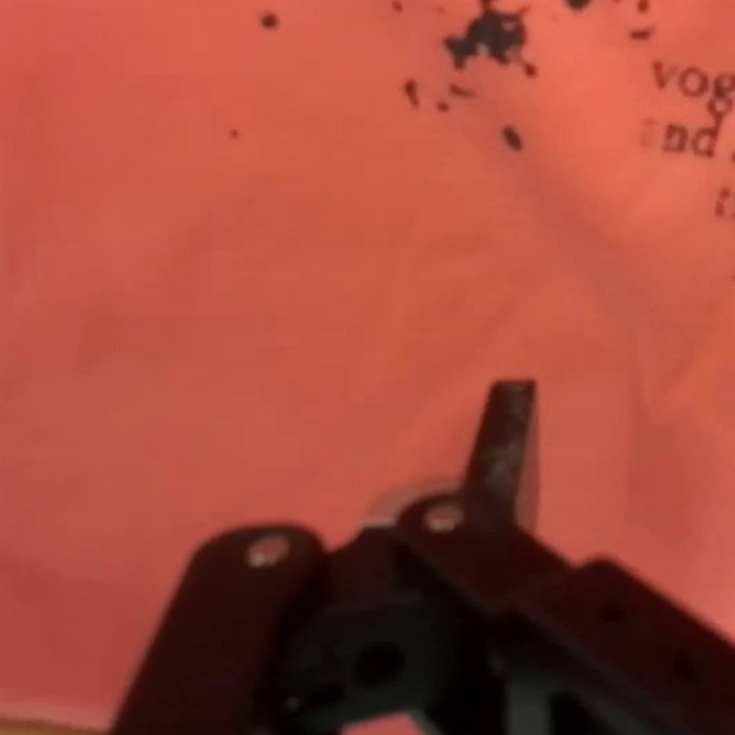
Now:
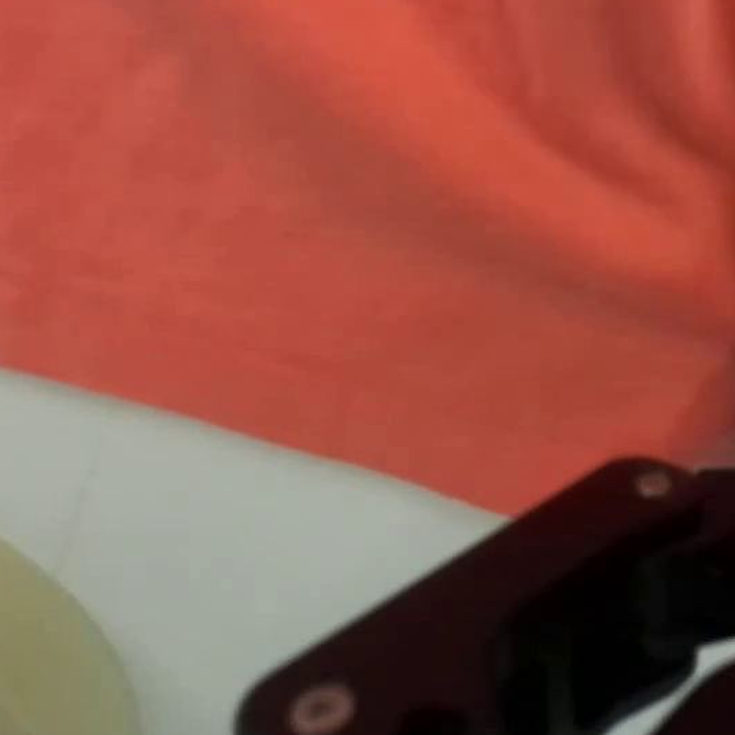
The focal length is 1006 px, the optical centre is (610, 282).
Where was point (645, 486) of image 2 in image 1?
on the gripper
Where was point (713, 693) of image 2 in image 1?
on the gripper
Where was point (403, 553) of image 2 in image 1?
out of view
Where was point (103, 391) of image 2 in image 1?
out of view
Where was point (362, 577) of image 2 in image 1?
out of view
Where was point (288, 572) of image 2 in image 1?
out of view
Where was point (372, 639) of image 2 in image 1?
on the gripper
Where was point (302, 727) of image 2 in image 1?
on the gripper
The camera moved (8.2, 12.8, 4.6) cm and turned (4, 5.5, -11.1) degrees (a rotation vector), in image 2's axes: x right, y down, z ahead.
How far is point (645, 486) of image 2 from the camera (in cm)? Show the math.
In image 1: it moves with the camera, so can't triangulate
Depth by eye ≈ 11.9 cm
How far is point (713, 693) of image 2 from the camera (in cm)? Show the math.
In image 1: it moves with the camera, so can't triangulate
Depth by eye ≈ 9.1 cm
